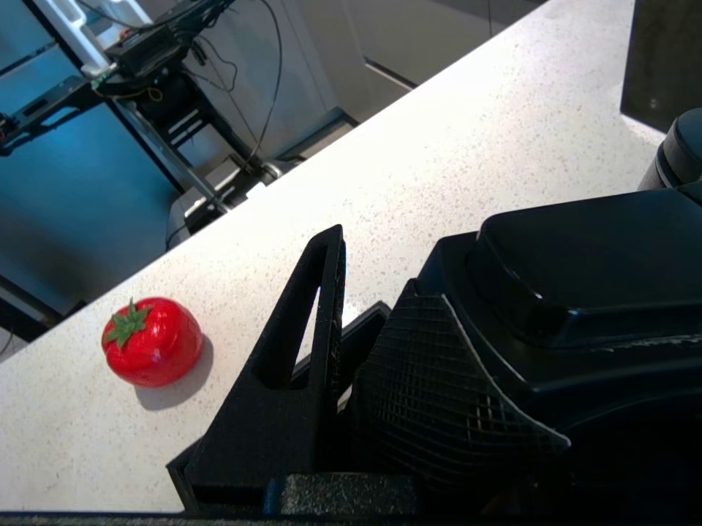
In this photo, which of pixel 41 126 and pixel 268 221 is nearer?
pixel 268 221

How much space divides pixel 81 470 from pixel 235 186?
1.02 metres

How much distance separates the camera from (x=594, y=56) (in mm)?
526

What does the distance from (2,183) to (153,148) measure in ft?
1.48

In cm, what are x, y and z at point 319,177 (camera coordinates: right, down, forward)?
(-3.5, -9.8, 54.8)

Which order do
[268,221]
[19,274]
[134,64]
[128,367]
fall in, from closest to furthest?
[128,367] < [268,221] < [134,64] < [19,274]

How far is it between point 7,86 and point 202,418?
4.377 ft

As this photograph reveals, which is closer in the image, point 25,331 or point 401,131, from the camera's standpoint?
point 401,131

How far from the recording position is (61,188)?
156.5 cm

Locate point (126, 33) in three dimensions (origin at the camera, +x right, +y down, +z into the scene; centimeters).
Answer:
(-48.8, -50.2, 105.7)

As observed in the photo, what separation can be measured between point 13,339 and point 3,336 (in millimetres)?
26

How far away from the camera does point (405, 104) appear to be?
577mm

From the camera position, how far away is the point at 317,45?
1.66m

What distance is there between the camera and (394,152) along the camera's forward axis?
537 mm

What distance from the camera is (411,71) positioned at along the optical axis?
1250mm

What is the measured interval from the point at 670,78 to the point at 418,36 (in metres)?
0.81

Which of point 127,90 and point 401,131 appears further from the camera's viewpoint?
point 127,90

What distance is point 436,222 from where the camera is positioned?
463 millimetres

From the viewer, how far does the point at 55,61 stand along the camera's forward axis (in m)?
1.34

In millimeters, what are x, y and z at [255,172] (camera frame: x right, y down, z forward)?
(-258, -247, 1307)

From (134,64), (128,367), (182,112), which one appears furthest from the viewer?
(182,112)

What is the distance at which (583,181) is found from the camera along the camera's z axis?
1.447 ft

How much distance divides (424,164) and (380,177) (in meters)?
0.05
